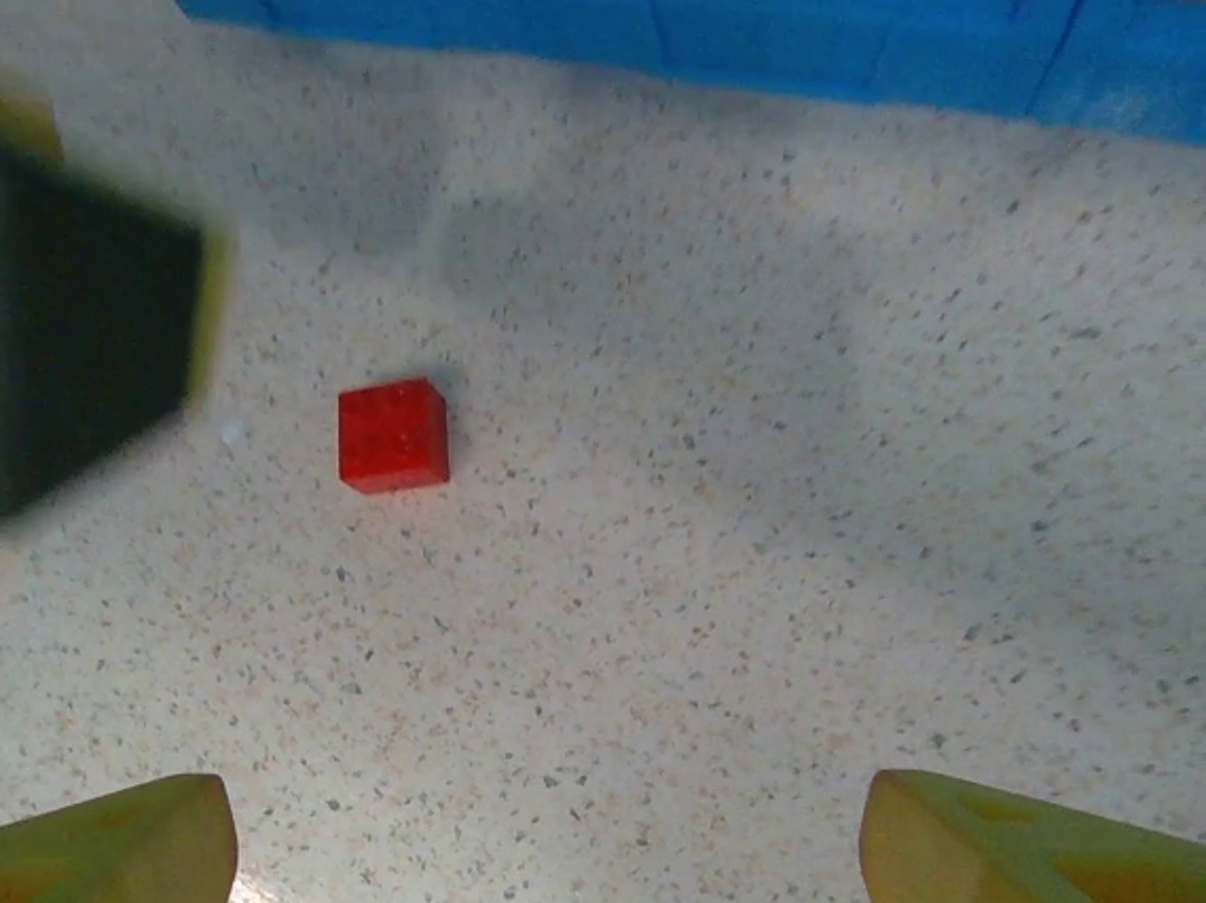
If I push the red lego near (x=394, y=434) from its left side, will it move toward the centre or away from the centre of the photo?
Toward the centre
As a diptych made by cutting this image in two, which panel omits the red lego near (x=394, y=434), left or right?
Right
